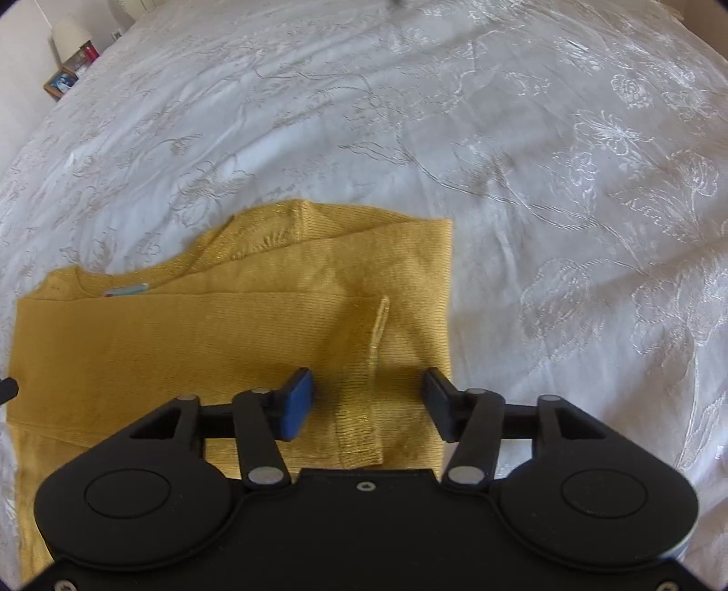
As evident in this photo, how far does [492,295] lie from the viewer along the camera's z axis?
160 mm

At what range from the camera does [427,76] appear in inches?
9.78

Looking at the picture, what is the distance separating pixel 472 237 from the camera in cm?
17.4

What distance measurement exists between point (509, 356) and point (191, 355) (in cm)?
16.4

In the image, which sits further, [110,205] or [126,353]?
[110,205]

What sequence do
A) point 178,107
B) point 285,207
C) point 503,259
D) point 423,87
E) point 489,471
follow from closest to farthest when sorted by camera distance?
point 489,471 < point 503,259 < point 285,207 < point 423,87 < point 178,107

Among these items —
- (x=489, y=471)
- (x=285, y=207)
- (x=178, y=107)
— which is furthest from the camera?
(x=178, y=107)

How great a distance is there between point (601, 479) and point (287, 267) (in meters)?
0.167

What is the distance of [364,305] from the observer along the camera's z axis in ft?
0.530

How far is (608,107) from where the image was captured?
199 millimetres

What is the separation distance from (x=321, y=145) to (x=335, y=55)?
16.8 centimetres

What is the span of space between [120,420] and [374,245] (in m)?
0.186

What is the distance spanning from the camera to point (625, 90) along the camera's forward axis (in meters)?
0.207

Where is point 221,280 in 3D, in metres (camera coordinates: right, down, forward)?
(-0.086, -0.010, 0.183)

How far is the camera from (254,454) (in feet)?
0.207

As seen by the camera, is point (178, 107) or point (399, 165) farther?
point (178, 107)

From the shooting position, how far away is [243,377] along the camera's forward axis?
0.158 meters

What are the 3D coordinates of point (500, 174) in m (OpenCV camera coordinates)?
(0.080, -0.076, 0.187)

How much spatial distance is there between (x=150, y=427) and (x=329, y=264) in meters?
0.121

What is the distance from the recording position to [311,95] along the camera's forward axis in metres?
0.258

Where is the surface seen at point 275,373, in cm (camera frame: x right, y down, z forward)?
(-4.6, 3.7, 15.7)

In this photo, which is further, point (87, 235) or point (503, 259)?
point (87, 235)

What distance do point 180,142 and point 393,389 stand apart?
0.984 feet
